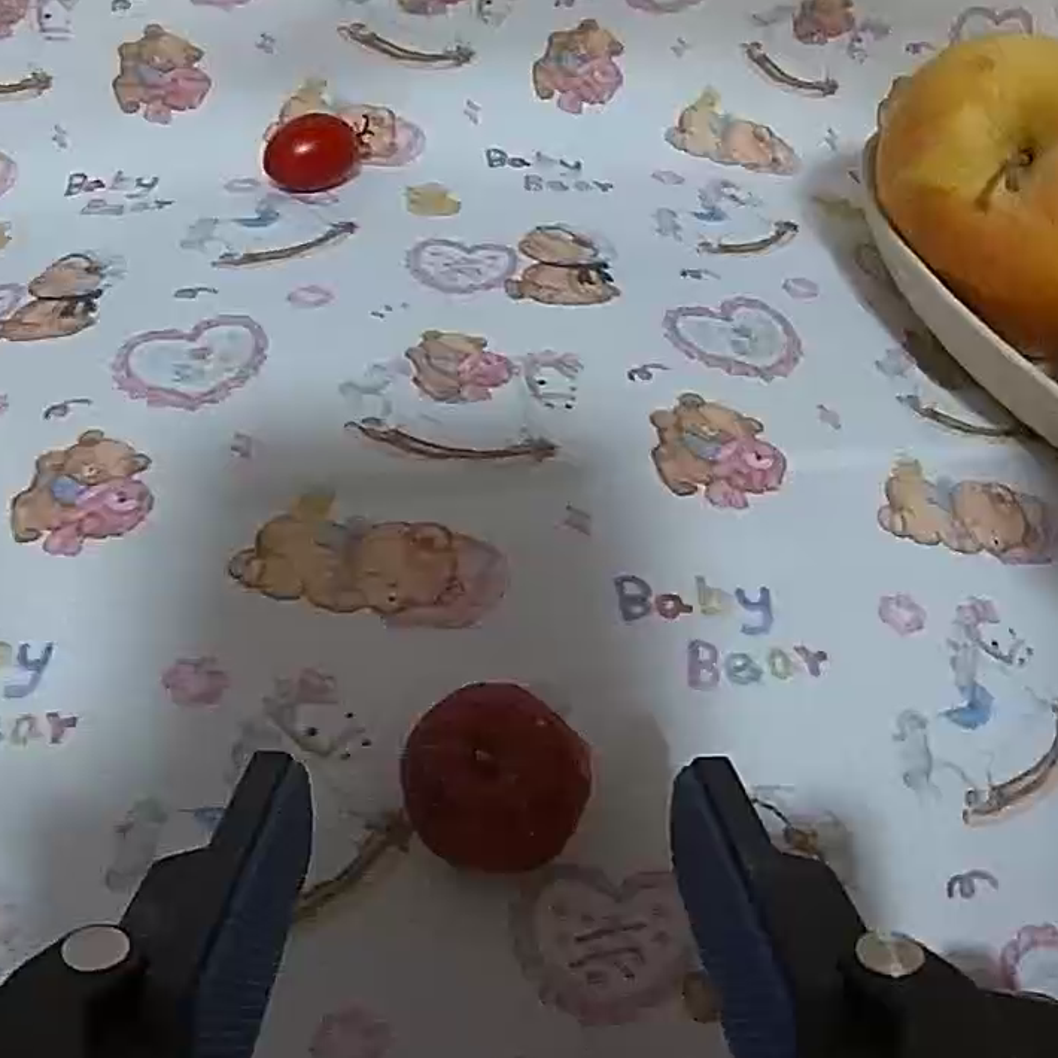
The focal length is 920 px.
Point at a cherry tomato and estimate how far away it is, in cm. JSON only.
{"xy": [312, 154], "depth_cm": 24.0}
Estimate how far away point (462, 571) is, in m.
0.167
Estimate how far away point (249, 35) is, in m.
0.235
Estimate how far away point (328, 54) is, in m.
0.246
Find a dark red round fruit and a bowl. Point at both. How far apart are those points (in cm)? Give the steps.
Dark red round fruit: pixel (495, 775), depth ≈ 12.1 cm
Bowl: pixel (964, 318), depth ≈ 18.8 cm
Offset across the image ≈ 13.9 cm
Depth offset = 18.8 − 12.1 = 6.7 cm
Straight-line distance = √(offset across the image² + depth offset²) = √(13.9² + 6.7²) = 15.4 cm
